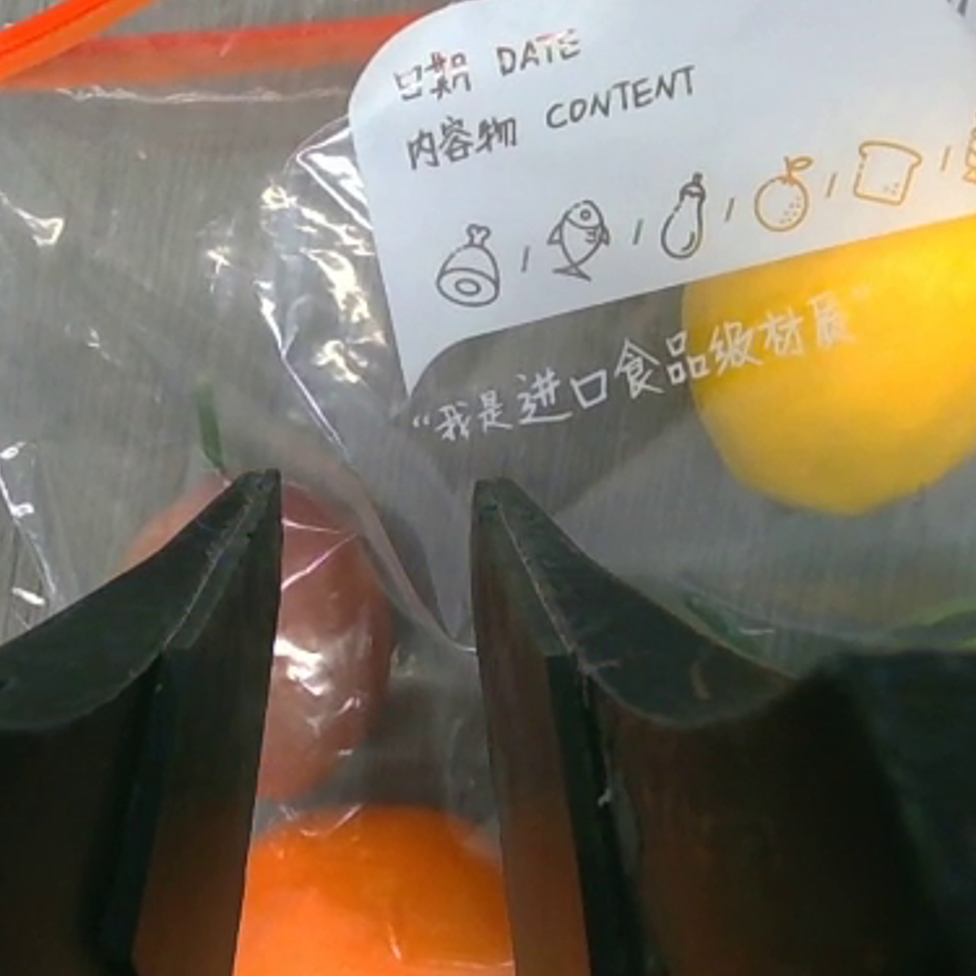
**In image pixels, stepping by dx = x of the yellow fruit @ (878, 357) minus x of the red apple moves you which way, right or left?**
right

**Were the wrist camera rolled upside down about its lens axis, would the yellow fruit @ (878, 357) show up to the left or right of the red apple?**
left

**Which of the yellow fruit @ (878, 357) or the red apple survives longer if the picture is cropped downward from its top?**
the red apple

